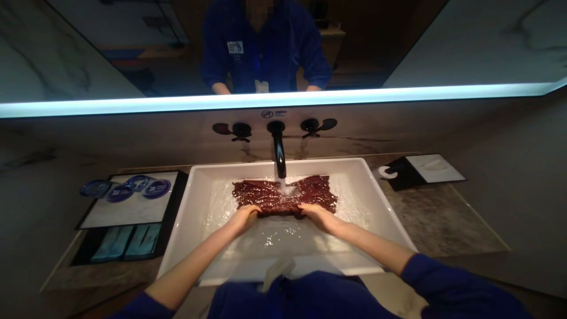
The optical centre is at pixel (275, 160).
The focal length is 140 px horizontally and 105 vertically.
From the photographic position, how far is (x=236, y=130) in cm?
40.5

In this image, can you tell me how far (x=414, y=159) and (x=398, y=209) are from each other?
26.9 cm

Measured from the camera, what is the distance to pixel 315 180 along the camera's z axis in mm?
547

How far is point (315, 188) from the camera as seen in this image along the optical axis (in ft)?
1.73

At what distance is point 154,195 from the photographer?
500mm

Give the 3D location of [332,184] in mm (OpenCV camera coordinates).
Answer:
(225, 125, 560)

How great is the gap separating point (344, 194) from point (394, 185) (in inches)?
10.52

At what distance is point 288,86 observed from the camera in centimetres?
67.7

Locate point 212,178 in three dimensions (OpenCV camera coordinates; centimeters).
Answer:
(-25.3, 9.2, 55.5)

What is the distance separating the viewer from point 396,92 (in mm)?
385

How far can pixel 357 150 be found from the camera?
646 millimetres

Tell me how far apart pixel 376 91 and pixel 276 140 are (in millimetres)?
326

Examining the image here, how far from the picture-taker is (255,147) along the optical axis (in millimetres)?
563

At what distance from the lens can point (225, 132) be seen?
0.43m

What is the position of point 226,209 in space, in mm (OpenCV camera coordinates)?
(-173, 227, 494)
